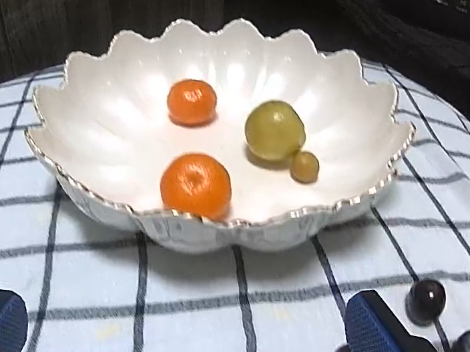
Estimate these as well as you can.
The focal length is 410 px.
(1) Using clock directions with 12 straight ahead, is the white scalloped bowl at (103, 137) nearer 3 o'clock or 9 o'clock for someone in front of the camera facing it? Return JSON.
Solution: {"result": "3 o'clock"}
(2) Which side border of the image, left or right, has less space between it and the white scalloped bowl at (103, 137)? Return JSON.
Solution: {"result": "left"}
